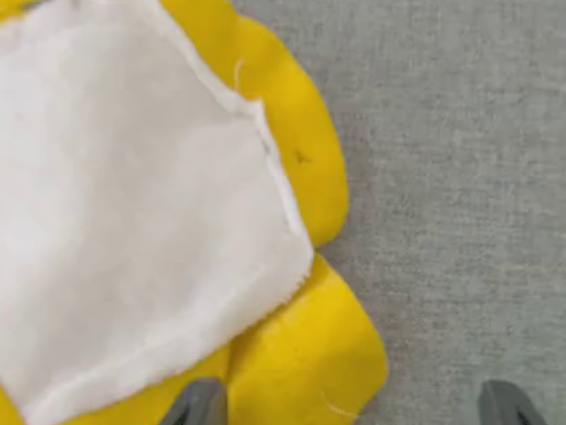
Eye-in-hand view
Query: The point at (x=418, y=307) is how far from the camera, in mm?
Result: 122 millimetres
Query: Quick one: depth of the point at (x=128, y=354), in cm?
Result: 10.5 centimetres
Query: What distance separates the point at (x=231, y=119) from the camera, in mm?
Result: 119 millimetres
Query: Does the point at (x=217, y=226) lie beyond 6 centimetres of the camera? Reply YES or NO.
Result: YES
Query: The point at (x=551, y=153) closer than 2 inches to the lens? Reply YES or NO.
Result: NO
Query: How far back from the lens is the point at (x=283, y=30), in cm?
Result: 15.6 centimetres
